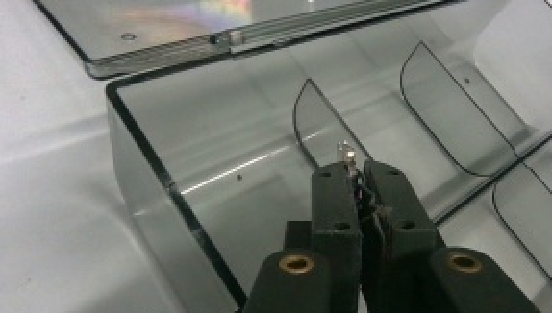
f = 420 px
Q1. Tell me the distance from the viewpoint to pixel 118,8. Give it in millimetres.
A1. Pixel 118,8 sits about 159 mm away.

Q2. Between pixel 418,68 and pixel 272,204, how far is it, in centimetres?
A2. About 8.4 cm apart.

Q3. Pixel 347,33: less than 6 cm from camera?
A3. no

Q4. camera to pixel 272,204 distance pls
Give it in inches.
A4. 5.2 in.

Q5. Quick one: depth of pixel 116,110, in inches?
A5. Approximately 3.3 in.

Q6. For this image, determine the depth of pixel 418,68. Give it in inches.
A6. That's 6.5 in.

